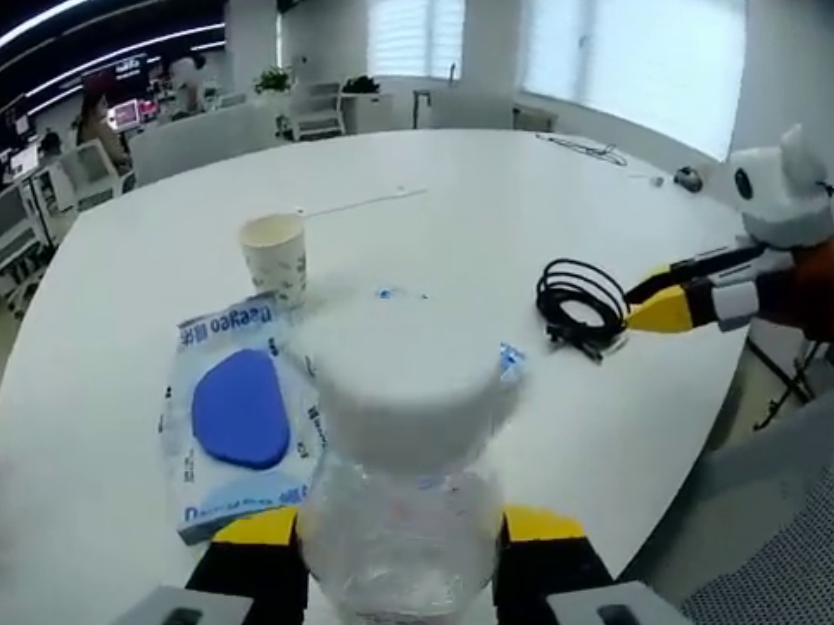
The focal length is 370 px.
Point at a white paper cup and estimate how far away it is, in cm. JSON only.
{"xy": [284, 228], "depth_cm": 32.7}
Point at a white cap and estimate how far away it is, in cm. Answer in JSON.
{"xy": [408, 375], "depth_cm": 5.6}
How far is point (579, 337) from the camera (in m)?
0.320
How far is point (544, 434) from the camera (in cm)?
25.5
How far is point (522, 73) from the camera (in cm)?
217.5
